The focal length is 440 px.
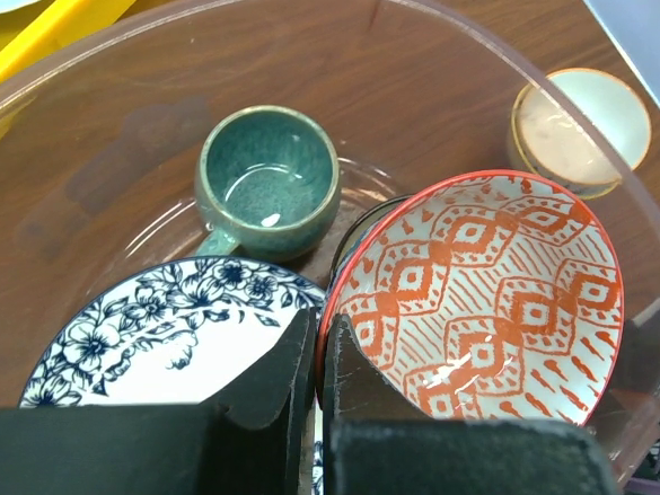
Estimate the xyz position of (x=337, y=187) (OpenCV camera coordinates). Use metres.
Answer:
(0.006, -0.041, 0.302)

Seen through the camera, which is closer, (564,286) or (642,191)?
(564,286)

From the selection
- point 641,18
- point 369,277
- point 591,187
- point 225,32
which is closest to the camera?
point 369,277

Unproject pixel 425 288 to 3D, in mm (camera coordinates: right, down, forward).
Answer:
(41, 17, 186)

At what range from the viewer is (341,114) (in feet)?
1.359

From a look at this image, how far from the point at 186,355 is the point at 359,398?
0.219 m

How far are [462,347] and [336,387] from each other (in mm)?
122

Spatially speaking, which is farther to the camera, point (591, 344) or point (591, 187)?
point (591, 187)

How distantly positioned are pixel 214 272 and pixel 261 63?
0.445ft

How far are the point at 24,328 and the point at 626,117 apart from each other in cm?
51.9

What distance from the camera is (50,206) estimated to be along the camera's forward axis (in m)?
0.264

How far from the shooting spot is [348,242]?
295mm

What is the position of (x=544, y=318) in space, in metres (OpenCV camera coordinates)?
(0.089, 0.030, 0.178)

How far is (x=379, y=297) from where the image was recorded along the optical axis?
179 millimetres

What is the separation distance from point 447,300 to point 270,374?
11.6 centimetres

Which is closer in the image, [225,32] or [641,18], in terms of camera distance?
[225,32]

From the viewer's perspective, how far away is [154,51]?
0.240m

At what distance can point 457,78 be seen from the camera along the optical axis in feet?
0.961

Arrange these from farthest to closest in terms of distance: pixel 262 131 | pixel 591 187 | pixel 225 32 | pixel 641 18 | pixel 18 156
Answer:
pixel 641 18, pixel 262 131, pixel 591 187, pixel 225 32, pixel 18 156

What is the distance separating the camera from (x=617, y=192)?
0.262m

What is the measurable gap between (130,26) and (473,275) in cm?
21.0

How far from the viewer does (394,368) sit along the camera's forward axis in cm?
18.4

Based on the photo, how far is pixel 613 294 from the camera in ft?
0.506
